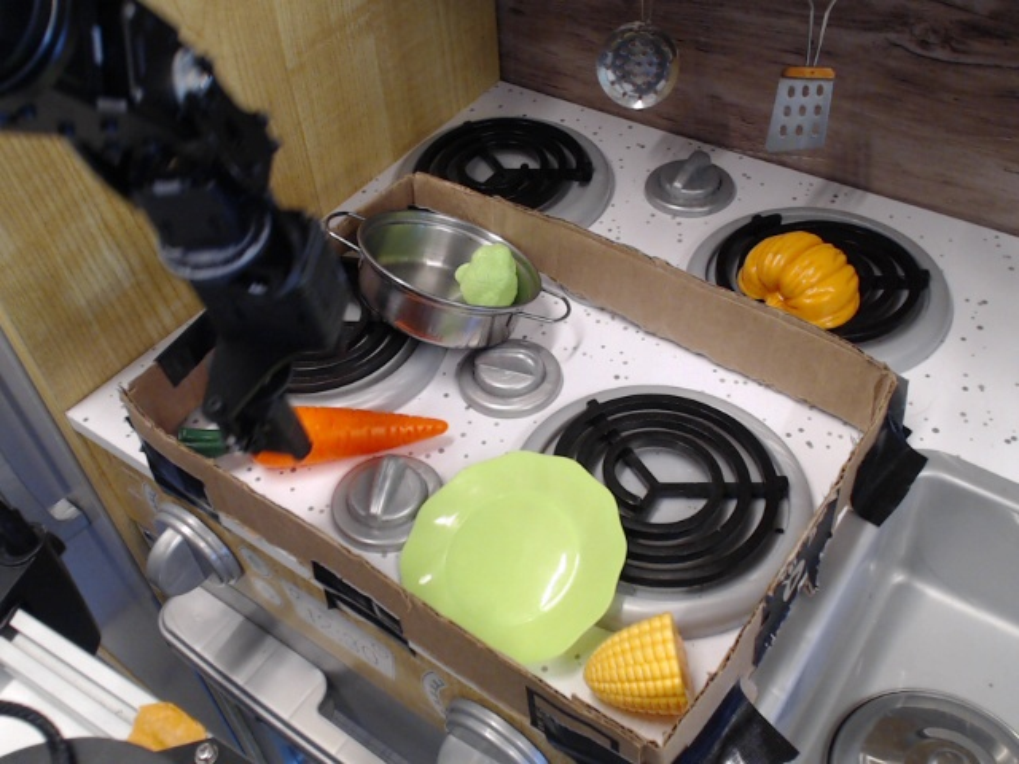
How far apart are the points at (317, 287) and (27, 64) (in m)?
0.149
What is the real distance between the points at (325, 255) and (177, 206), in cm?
5.7
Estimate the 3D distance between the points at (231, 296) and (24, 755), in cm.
16.1
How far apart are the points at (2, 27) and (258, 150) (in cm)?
13.4
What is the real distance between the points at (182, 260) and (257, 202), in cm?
3.3
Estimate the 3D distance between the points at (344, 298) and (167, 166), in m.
0.087
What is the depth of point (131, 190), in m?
0.311
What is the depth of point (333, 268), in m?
0.362
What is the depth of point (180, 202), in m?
0.315
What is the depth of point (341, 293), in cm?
37.2
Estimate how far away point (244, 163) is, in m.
0.316
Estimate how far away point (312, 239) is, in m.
0.341
